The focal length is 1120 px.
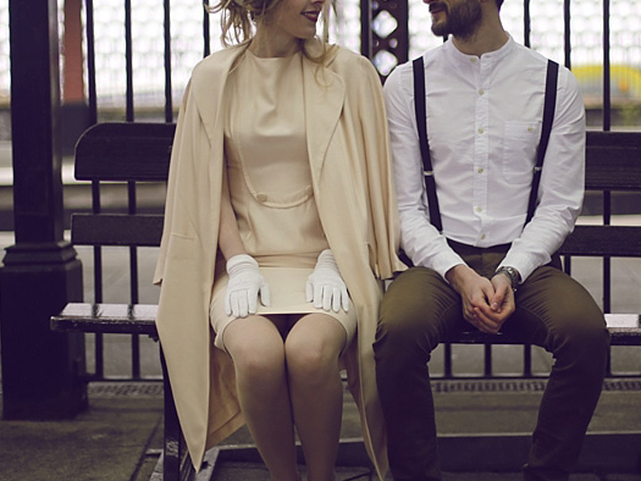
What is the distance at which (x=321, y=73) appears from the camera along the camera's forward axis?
320cm

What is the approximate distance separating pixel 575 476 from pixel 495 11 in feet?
4.82

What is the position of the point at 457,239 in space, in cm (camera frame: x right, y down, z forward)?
(40, 0, 323)

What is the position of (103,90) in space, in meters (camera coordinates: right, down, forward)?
(-3.21, -2.22, 16.86)

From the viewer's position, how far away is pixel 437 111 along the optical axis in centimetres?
323

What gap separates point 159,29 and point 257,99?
41.9 ft

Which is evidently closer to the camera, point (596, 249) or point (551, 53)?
point (596, 249)

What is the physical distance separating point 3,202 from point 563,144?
8990 mm

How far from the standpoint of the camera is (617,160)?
349 cm

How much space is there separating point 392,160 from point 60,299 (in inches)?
56.1

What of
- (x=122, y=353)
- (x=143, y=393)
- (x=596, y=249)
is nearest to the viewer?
(x=596, y=249)

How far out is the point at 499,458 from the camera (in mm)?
3578

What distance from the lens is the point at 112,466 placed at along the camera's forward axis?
358 centimetres

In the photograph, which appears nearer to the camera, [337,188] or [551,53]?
[337,188]

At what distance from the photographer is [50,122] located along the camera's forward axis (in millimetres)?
4016

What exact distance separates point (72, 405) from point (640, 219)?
738cm

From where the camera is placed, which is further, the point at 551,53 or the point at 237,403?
the point at 551,53

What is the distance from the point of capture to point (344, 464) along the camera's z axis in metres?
3.64

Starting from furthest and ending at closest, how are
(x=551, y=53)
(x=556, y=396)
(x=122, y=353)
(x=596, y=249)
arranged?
(x=551, y=53)
(x=122, y=353)
(x=596, y=249)
(x=556, y=396)

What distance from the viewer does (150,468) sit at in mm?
3574

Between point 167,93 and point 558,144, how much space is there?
151 centimetres

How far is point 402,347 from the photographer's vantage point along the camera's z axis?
289 cm

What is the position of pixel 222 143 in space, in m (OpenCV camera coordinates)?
(-0.27, -0.27, 3.15)
